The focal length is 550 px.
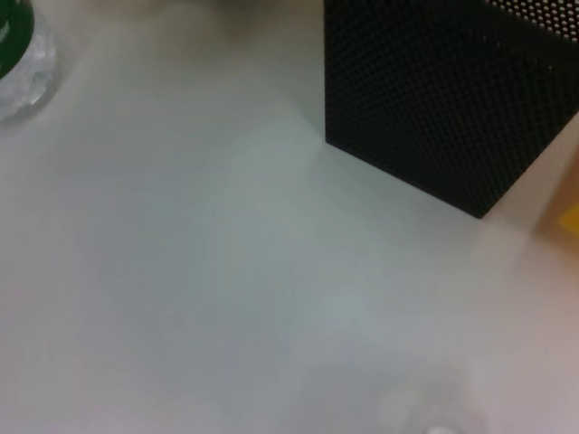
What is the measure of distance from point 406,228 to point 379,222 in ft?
0.035

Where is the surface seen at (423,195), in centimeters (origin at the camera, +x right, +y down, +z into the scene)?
(5.1, -0.9, 22.0)

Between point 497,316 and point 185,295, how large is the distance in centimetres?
11.8

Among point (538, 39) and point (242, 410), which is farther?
point (242, 410)

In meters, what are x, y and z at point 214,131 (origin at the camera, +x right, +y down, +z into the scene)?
(-0.034, -0.037, 0.234)

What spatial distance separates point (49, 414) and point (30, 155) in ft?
0.349

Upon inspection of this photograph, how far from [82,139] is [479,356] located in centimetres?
18.2

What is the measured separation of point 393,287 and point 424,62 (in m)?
0.092

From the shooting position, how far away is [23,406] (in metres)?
0.203

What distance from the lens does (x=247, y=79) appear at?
24.1cm

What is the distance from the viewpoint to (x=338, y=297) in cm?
20.9

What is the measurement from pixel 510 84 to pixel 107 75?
0.177 meters

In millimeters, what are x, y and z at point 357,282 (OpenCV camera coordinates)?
(24, 25, 211)

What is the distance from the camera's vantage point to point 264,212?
0.221 m

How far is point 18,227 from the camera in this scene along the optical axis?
0.225 meters

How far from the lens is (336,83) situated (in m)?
0.183

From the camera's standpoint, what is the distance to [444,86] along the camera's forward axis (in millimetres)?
153

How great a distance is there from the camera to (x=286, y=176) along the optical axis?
0.740 feet

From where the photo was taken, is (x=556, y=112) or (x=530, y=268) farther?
(x=530, y=268)

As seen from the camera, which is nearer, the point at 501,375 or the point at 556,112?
the point at 556,112

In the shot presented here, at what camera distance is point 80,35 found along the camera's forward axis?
0.252 metres
